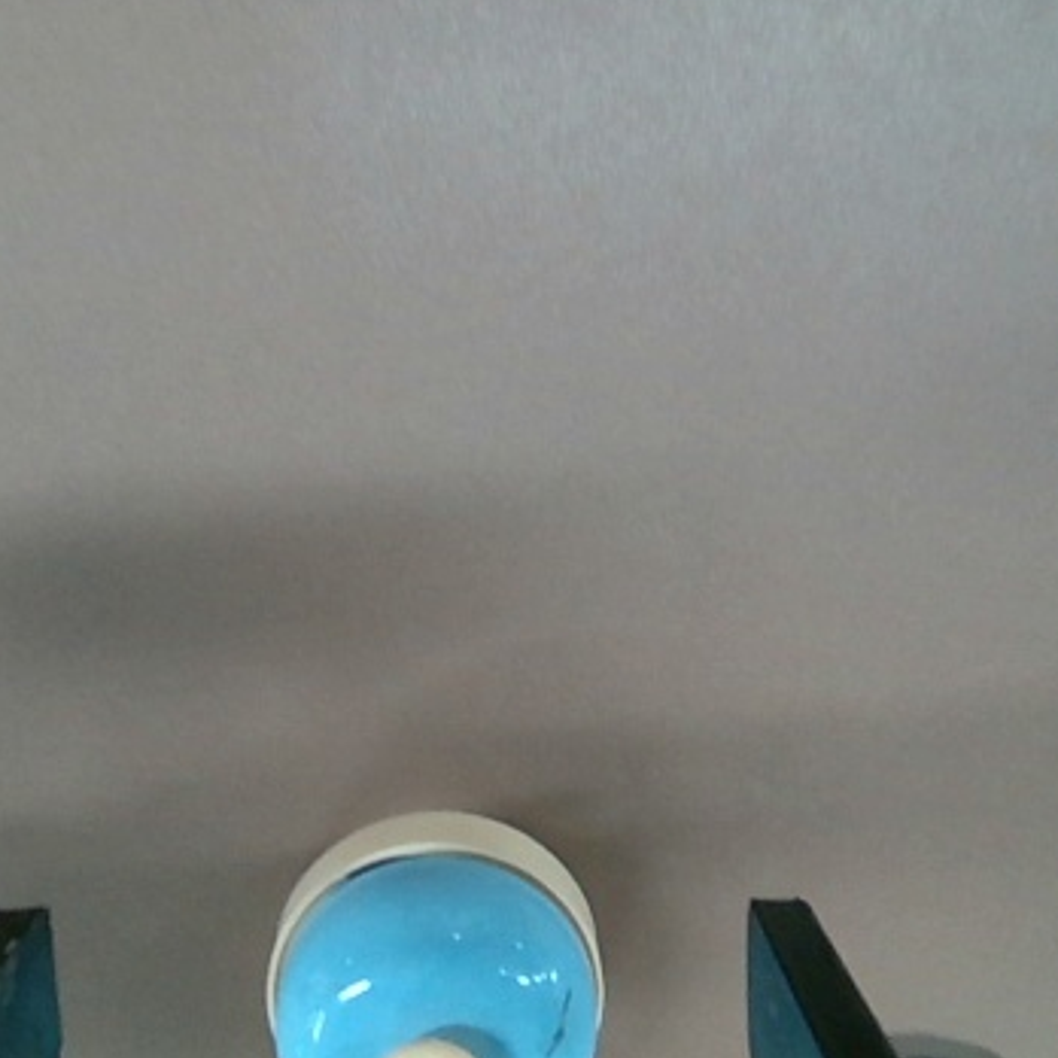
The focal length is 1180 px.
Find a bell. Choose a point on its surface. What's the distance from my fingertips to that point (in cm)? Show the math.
Where the fingertips would meet: pixel (401, 925), depth ≈ 16.4 cm
Bell: pixel (436, 1035), depth ≈ 18.9 cm
Forward = object depth − fingertip depth = 18.9 − 16.4 = 2.5 cm
Right of the fingertips ≈ 0.4 cm
Down from the fingertips ≈ 2.7 cm
Total distance = √(forward² + right² + down²) = √(2.5² + 0.4² + 2.7²) = 3.7 cm
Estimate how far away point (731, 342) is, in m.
0.213
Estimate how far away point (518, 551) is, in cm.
21.9
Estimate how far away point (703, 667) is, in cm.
22.3
